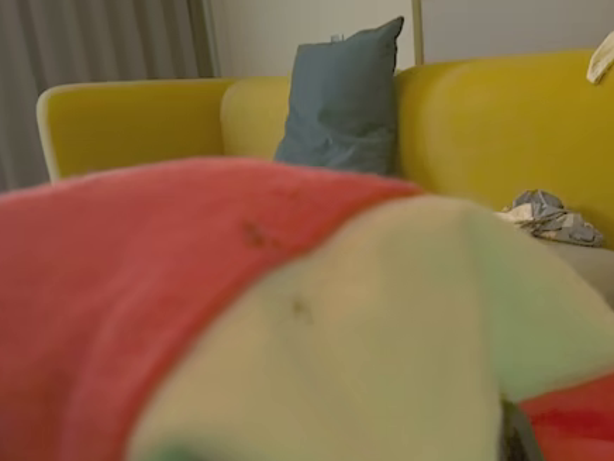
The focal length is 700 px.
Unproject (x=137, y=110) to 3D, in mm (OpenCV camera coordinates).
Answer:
(-605, -430, 2840)

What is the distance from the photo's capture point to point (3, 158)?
3.498 metres

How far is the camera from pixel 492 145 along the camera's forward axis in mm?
1377

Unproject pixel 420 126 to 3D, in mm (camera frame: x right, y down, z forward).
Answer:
(258, -237, 1616)

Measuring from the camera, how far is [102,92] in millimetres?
2811

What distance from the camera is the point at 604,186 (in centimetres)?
109.7

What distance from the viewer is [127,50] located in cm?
362.8

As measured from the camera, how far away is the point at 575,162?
45.72 inches

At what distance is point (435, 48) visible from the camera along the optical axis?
6.414 feet

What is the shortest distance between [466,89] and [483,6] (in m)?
0.392

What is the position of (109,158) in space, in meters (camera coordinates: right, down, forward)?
(-0.695, -0.247, 2.787)

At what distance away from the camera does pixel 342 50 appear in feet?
5.855

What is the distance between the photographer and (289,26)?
292.7 centimetres
